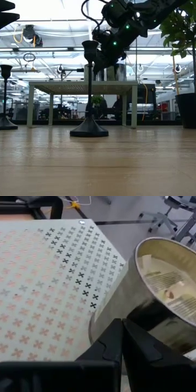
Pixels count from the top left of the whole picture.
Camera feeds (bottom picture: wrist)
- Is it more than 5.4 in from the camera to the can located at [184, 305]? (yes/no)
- no
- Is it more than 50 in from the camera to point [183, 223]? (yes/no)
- yes
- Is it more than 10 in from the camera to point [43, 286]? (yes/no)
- no
